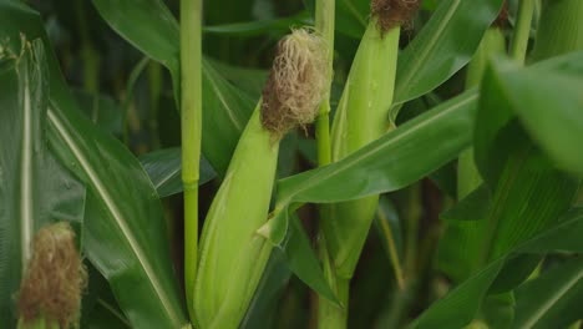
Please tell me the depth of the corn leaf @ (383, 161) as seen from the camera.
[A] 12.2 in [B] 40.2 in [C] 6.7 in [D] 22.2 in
B
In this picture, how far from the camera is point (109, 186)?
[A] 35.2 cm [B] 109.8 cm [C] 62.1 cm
B
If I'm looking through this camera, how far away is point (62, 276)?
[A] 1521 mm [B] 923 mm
B
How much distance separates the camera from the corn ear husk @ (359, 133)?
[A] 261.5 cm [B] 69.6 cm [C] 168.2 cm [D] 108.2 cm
D
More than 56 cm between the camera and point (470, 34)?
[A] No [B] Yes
B
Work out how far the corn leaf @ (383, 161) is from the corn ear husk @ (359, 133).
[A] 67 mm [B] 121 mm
A
